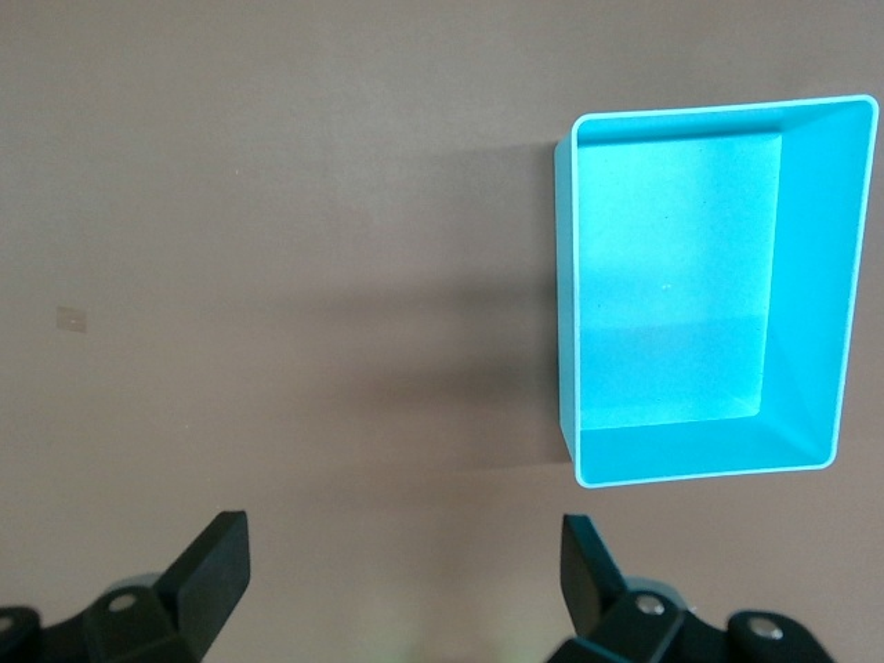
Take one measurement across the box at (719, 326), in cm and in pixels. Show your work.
Physical size ≈ 31.5 cm
Edge pixels: (715, 107), (723, 474)
Apparent size = sqrt((723 - 715)^2 + (474 - 107)^2) = 367 px
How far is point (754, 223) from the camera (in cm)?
52.7
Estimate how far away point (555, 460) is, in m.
0.585
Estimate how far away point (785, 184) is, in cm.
51.0
